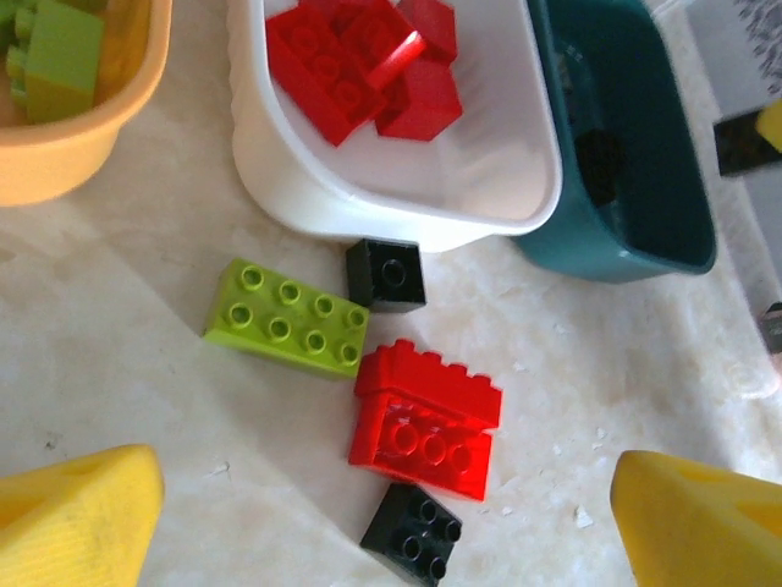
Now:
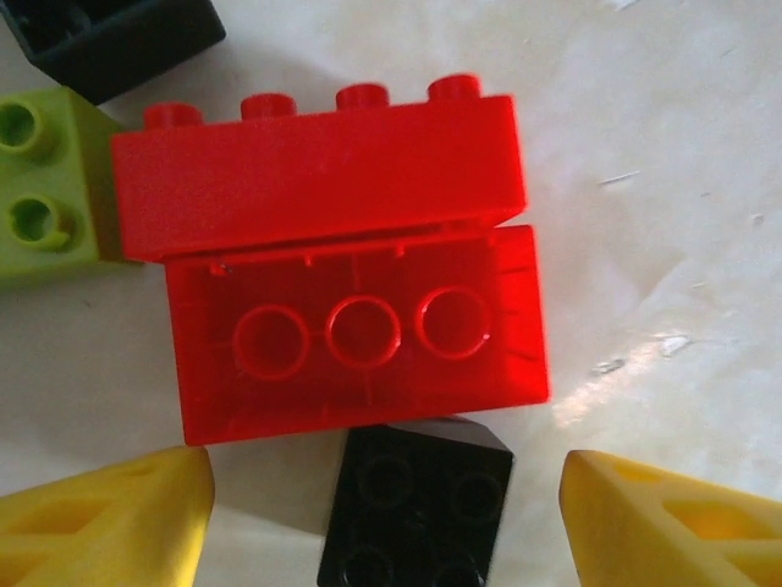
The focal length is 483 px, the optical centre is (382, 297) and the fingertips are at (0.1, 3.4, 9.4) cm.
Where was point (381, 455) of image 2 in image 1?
[428, 499]
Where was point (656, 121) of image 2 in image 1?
[518, 417]
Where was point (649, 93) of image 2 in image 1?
[518, 406]
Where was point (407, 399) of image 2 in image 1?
[440, 481]
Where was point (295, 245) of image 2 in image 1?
[425, 405]
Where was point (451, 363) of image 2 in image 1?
[455, 474]
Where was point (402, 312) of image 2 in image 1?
[447, 447]
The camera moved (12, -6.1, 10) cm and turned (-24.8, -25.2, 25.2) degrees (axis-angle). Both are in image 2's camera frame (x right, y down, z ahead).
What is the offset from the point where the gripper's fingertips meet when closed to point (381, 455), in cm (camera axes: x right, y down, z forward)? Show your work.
Match in image 1: (428, 499)
Lens distortion: small
Without the rotation = (428, 499) rotated by (24.8, 25.2, -25.2) degrees = (700, 205)
Shift in x = 700 - 381 = 319 px
Pixels from centre = 700 - 382 = 318 px
Depth = (focal length * move right - pixels from centre * move ahead) / shift = (483 * 12 - 318 * 10) / 319 = (5796 - 3180) / 319 = 2616 / 319 = 8.2 cm
Right of the camera = (x - centre x) * depth / focal length = (381 - 382) * 8.2 / 483 = 0.0 cm
Down from the camera = (y - centre y) * depth / focal length = (455 - 297) * 8.2 / 483 = 2.7 cm
Offset = (right, down, depth) - fingertips = (0.0, 2.7, 8.2) - (0.1, 3.4, 9.4) = (-0.1, -0.7, -1.2) cm
Is that point where the fingertips would close? maybe
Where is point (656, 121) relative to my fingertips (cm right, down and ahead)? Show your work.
Match in image 1: (518, 417)
Lens distortion: small
Without the rotation = (518, 417) rotated by (24.8, 25.2, -25.2) degrees = (804, 62)
Shift in x = 804 - 656 = 148 px
Pixels from centre = 804 - 382 = 422 px
Depth = (focal length * move right - pixels from centre * move ahead) / shift = (483 * 12 - 422 * 10) / 148 = (5796 - 4220) / 148 = 1576 / 148 = 10.6 cm
Right of the camera: about 6.1 cm
Down from the camera: about -4.0 cm
Offset = (right, down, depth) - fingertips = (6.1, -4.0, 10.6) - (0.1, 3.4, 9.4) = (6.0, -7.4, 1.2) cm
Is that point where the fingertips would close? no
